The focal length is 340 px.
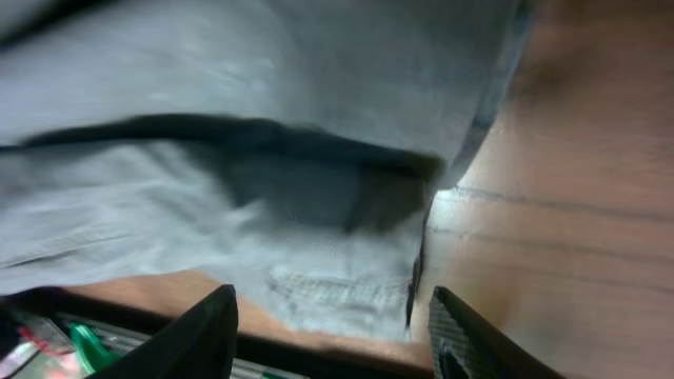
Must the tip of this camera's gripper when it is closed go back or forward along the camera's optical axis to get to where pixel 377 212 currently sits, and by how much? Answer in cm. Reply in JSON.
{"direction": "forward", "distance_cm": 4.4}

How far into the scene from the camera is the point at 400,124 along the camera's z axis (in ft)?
0.423

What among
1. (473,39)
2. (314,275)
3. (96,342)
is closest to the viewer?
(473,39)

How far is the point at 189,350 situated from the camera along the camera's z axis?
0.064 metres

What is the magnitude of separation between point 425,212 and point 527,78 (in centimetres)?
6.4

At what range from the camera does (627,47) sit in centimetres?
9.9

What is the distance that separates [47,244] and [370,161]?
199 millimetres

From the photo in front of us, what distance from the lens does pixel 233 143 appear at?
0.155 m

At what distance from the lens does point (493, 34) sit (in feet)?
0.345

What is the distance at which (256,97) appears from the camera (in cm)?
13.8

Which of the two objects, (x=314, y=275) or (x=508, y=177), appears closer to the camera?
(x=508, y=177)

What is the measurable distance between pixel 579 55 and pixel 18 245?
28.9cm

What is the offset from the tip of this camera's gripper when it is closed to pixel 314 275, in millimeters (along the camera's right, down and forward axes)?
(-9, 6, 66)

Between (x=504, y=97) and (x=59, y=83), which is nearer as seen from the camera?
(x=504, y=97)

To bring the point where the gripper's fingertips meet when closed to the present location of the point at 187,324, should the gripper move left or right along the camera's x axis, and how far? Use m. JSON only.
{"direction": "left", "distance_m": 0.030}

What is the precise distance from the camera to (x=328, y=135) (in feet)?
0.457

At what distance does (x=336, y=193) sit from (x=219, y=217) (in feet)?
0.185

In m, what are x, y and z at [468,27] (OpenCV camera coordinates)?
(0.042, -0.050, 0.105)

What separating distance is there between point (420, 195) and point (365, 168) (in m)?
0.025

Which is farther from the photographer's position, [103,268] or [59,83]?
[103,268]

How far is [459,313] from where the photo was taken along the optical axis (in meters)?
0.077

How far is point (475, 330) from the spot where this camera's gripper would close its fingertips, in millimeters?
39

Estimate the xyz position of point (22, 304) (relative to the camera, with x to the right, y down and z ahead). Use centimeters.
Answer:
(-33.3, 12.5, 36.2)

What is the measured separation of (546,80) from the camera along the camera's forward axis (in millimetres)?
110

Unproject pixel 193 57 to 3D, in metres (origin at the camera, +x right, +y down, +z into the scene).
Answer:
(-0.055, -0.051, 0.134)

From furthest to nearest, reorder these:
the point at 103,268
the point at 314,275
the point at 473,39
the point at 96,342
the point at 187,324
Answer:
the point at 96,342, the point at 103,268, the point at 314,275, the point at 473,39, the point at 187,324
